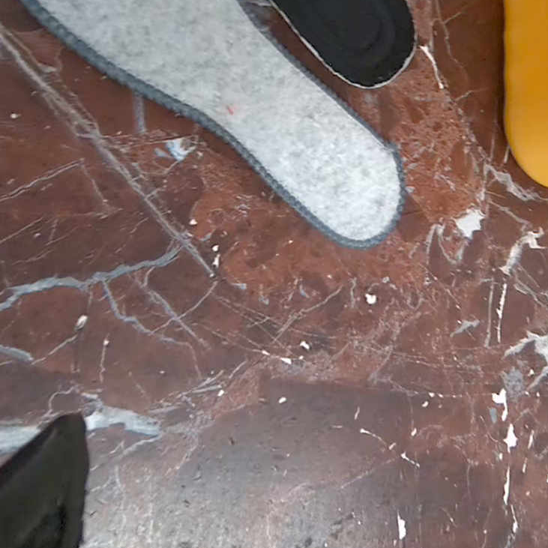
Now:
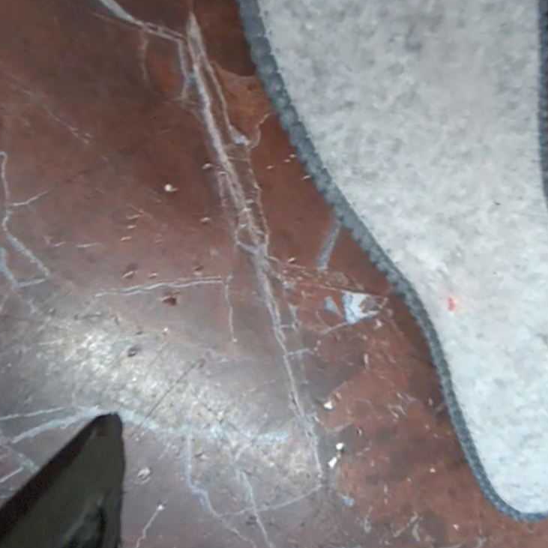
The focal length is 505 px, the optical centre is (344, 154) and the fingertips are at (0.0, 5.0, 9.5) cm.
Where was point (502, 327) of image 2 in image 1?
[277, 118]
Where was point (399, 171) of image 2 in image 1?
[157, 44]
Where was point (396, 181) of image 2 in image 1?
[158, 51]
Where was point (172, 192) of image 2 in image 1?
[17, 117]
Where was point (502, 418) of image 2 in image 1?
[311, 179]
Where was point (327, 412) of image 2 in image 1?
[194, 227]
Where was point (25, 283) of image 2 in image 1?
out of view
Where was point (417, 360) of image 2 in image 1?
[239, 169]
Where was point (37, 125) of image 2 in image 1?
out of view
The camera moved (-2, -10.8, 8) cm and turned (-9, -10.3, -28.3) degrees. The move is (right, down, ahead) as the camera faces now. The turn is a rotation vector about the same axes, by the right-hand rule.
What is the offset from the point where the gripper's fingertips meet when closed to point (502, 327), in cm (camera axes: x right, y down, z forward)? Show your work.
Match in image 1: (277, 118)
Lens distortion: small
Without the rotation = (277, 118) rotated by (9, 10.3, 28.3) degrees = (409, 34)
Disparity in y = 34 - 327 = -293 px
Pixels from centre = 34 - 154 = -120 px
Depth = (focal length · move down - pixels from centre · move ahead) / disparity = (505 · (-10.8) - (-120) · 8) / (-293) = (-5454 - (-960)) / (-293) = -4494 / (-293) = 15.3 cm
Right of the camera ≈ 4.8 cm
Down from the camera ≈ 4.9 cm
Offset = (right, down, depth) - fingertips = (4.8, 4.9, 15.3) - (0.0, 5.0, 9.5) = (4.8, -0.1, 5.8) cm
Between the fingers? no
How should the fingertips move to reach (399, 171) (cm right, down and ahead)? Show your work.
Match in image 1: (157, 44)
Lens distortion: small
Without the rotation = (157, 44) rotated by (9, 10.3, 28.3) degrees = (338, -91)
Disparity in y = -91 - 171 = -262 px
Pixels from centre = -91 - 154 = -245 px
Depth = (focal length · move down - pixels from centre · move ahead) / disparity = (505 · (-10.8) - (-245) · 8) / (-262) = (-5454 - (-1960)) / (-262) = -3494 / (-262) = 13.3 cm
Right of the camera = (x - centre x) · depth / focal length = (399 - 344) · 13.3 / 505 = 1.4 cm
Down from the camera = (y - centre y) · depth / focal length = (171 - 154) · 13.3 / 505 = 0.4 cm
Offset = (right, down, depth) - fingertips = (1.4, 0.4, 13.3) - (0.0, 5.0, 9.5) = (1.4, -4.6, 3.8) cm
Between the fingers? no
